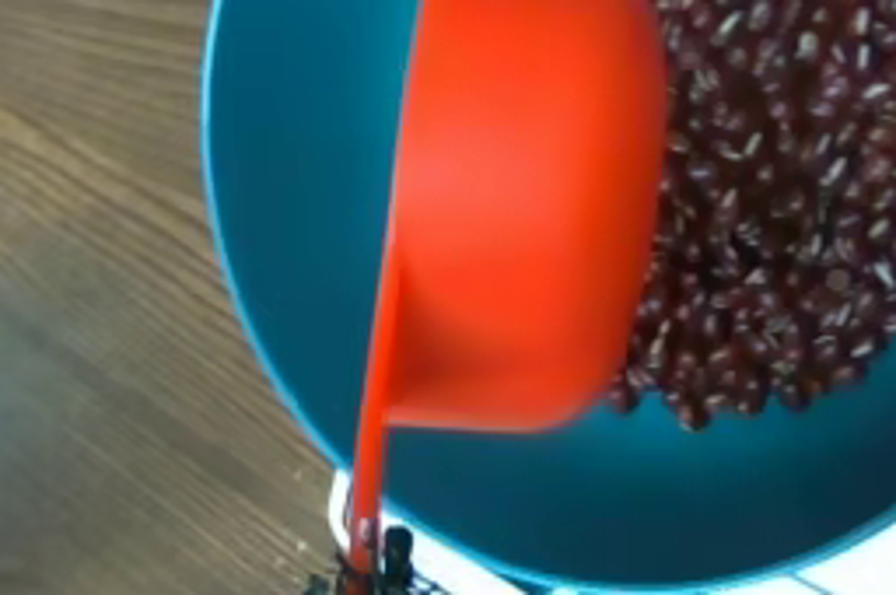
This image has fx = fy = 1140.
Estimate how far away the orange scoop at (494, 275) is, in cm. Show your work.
True span ≈ 2.8 cm
Endpoints: (384, 260), (634, 294)
Apparent span = √((634 − 384)² + (294 − 260)²) = 252 px
Distance from the camera = focal length × true span / apparent span = 1140 × 2.8 / 252 = 12.7 cm
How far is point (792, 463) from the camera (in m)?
0.213
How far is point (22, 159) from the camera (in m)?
0.429
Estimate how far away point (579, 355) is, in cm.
12.3
